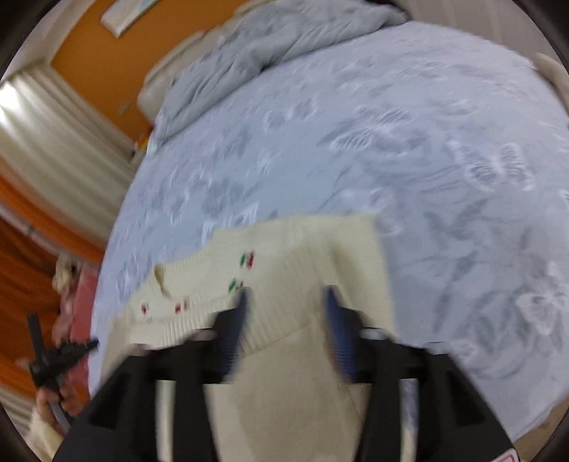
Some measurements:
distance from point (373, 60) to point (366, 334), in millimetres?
617
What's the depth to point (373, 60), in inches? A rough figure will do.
15
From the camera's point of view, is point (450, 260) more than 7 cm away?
yes
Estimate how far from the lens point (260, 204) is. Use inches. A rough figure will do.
12
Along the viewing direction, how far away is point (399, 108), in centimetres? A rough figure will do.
27
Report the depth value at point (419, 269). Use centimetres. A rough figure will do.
17
